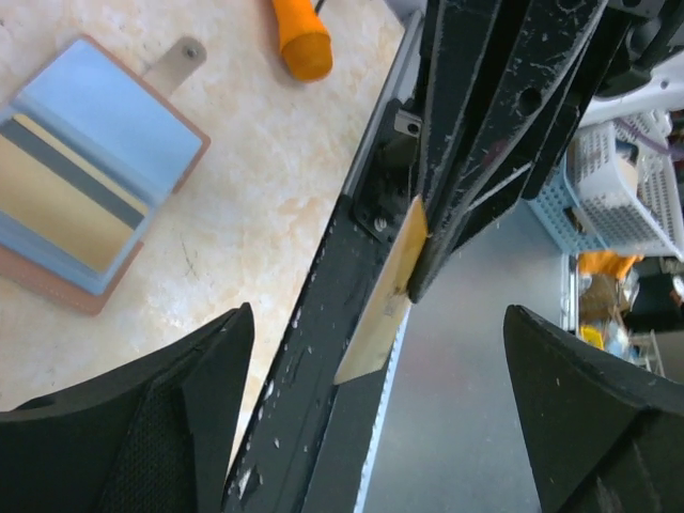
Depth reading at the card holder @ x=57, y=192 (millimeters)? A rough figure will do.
275 millimetres

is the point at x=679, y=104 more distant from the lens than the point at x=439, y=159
Yes

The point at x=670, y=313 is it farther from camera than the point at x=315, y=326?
Yes

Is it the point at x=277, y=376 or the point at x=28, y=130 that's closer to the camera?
The point at x=28, y=130

